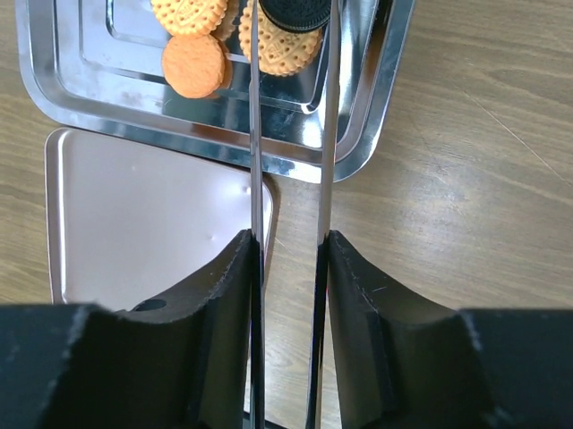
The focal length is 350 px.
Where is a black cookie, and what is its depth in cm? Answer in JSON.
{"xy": [291, 15], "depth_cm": 19.1}
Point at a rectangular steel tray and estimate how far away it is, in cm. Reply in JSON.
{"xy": [90, 53], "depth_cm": 24.8}
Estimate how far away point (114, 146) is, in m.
0.263
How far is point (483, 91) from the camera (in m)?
0.199
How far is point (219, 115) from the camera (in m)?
0.237
